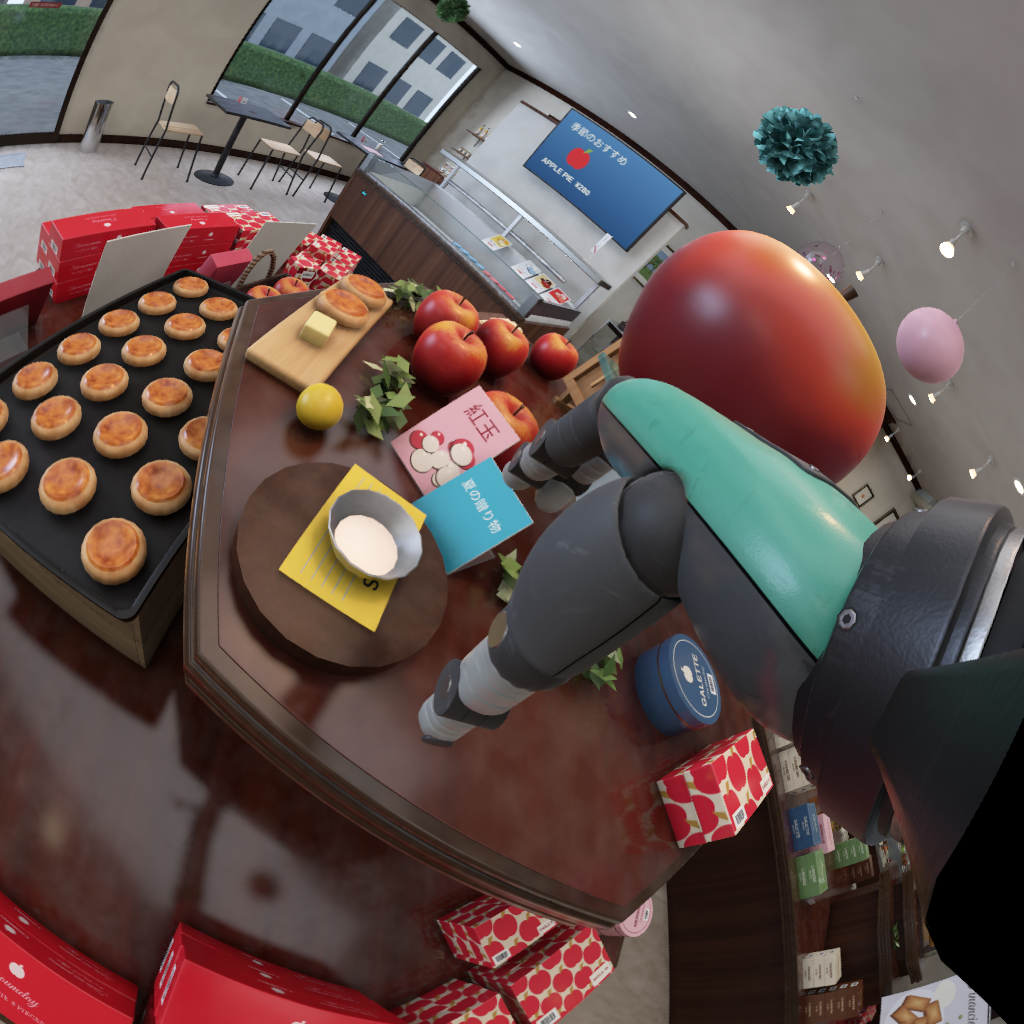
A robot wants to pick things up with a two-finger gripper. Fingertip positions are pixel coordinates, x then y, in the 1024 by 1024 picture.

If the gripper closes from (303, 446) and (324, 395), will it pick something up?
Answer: Yes

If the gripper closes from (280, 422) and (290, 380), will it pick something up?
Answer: No

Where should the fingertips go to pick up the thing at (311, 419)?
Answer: [[283, 403], [346, 430]]

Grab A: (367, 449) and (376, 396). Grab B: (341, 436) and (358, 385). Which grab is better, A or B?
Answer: A

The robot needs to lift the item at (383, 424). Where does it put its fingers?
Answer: [[353, 433], [403, 412]]

